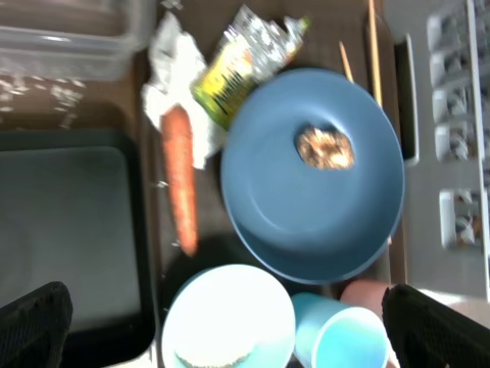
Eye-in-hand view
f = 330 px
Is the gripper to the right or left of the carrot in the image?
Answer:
right
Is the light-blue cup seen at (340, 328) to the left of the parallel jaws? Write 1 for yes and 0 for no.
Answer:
0
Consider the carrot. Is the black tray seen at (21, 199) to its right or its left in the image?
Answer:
left
